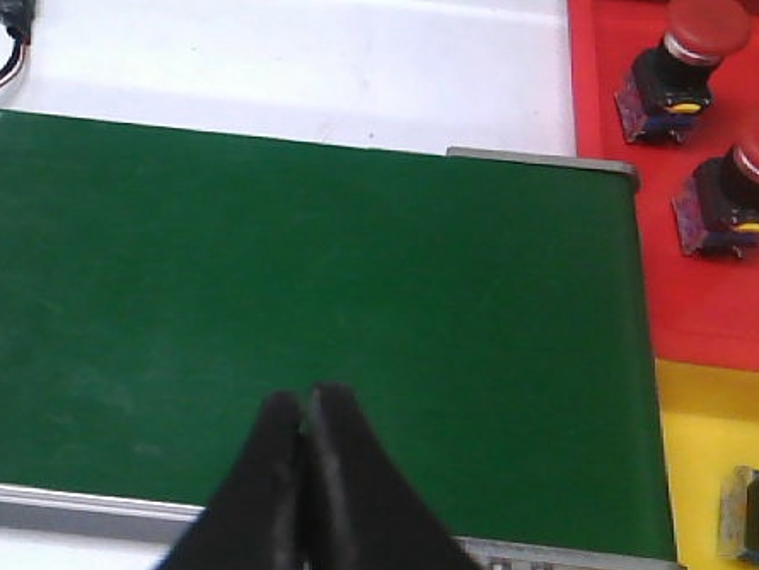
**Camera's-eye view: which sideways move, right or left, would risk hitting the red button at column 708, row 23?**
right

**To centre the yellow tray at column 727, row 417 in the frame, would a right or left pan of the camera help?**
right

